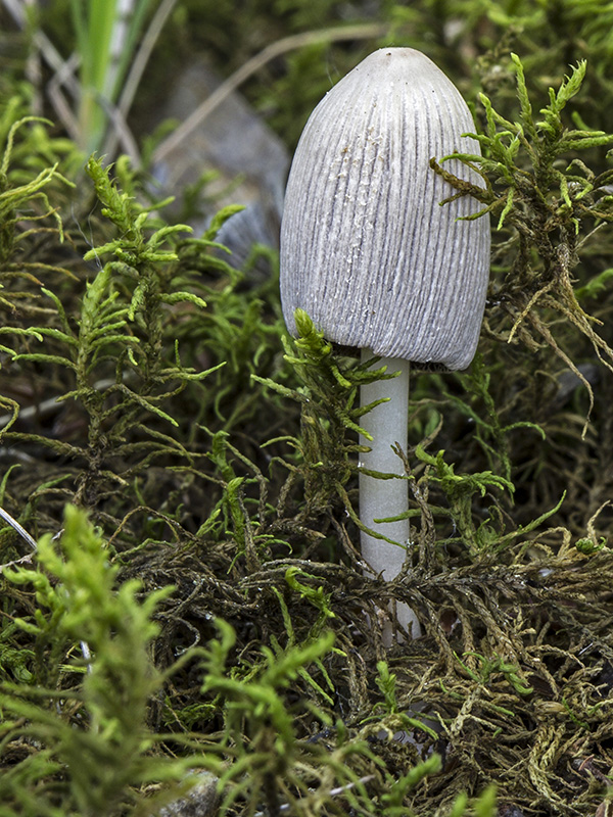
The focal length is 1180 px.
(1) What's the length of the vector from the mushroom stem at pixel <386, 490> to the mushroom at pixel <386, 252>?
Solution: 30 millimetres
(2) Based on this photo, what's the distance between pixel <426, 142> and pixel <463, 225>?
Solution: 9 millimetres
(3) Depth to the mushroom at pixel <386, 252>, please.
Solution: 121 millimetres
(4) what depth is pixel <426, 142> at
Solution: 120 millimetres
(5) Give me the range from the camera to the mushroom stem at pixel <386, 490>.
Solution: 136 millimetres
(6) Tell me the distance from the camera to pixel <463, 225>.
Solution: 123 millimetres
(7) How far away does pixel <429, 77> sit from the point where this was shot?
Solution: 122 millimetres
(8) From the camera, how far is pixel <363, 250>?
Solution: 121 millimetres
